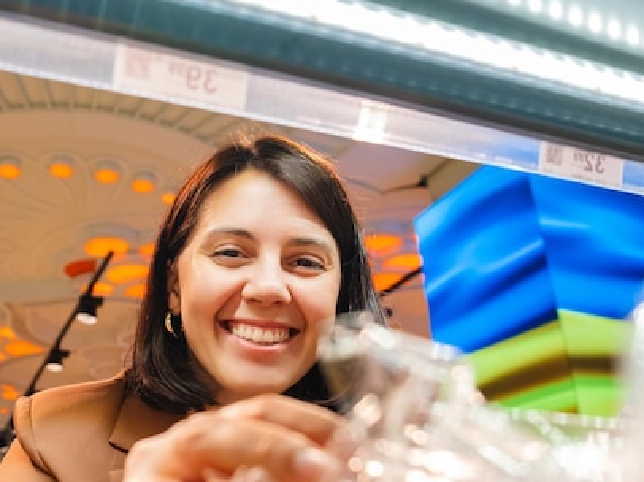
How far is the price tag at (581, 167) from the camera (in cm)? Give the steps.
Edges: (538, 155), (623, 174)
True span: about 12.9 cm
Span in pixels = sqrt((623 - 538)^2 + (174 - 155)^2) = 87 px
Focal length: about 820 px
Depth = focal length * true span / span in pixels = 820 * 12.9 / 87 = 121.6 cm
